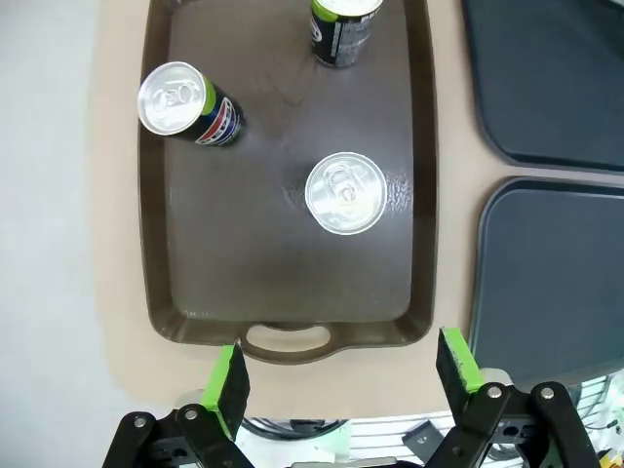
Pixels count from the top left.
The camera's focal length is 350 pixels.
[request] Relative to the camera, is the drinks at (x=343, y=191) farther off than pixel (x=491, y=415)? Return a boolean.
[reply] true
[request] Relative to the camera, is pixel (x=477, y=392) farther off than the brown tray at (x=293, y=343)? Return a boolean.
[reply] false
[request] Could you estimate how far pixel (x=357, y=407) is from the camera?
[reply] approx. 38.1 cm
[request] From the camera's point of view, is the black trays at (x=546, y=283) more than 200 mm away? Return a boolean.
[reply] true
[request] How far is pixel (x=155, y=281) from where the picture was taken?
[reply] approx. 33.4 cm
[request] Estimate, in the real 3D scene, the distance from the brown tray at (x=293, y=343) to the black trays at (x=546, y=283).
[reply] approx. 29.7 cm
